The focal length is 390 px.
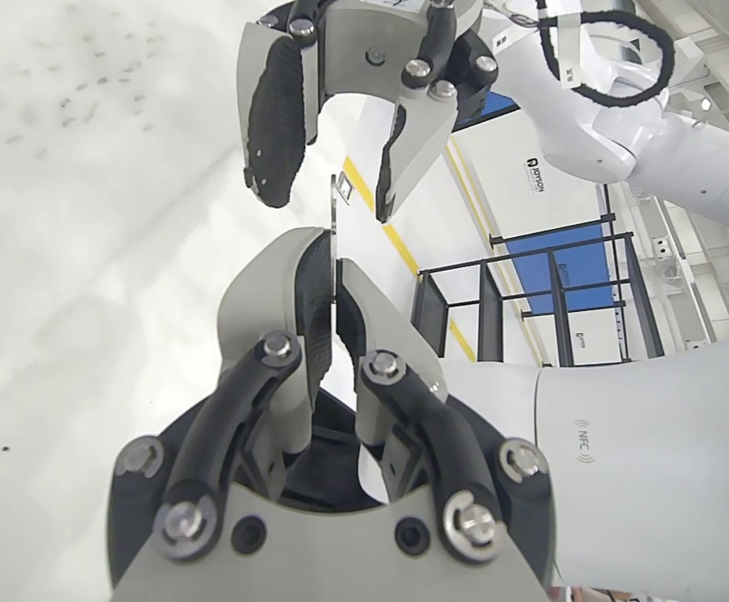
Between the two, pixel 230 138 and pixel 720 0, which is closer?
pixel 230 138

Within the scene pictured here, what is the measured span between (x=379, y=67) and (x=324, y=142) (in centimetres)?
30.0

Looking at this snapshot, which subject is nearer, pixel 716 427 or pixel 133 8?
pixel 133 8

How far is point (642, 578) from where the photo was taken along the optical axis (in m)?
0.357

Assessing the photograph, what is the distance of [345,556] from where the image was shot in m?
0.061

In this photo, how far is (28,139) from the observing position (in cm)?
16.8

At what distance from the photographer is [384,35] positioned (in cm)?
14.5

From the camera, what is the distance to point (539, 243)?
4.450 metres

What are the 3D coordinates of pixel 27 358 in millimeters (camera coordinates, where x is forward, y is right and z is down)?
(167, -156, 28)

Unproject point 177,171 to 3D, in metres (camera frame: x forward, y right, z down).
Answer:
(0.248, -0.126, -0.087)

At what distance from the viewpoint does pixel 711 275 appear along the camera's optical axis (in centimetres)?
422.7

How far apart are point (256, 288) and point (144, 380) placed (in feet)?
0.544

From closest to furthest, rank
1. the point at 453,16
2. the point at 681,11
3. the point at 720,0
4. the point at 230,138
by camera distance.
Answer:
1. the point at 453,16
2. the point at 230,138
3. the point at 720,0
4. the point at 681,11

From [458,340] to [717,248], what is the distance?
3.204 meters

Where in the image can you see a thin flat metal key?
(331, 208)

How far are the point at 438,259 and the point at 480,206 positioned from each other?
1.626 m

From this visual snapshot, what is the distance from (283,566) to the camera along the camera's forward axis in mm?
59

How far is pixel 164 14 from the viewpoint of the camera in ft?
0.805
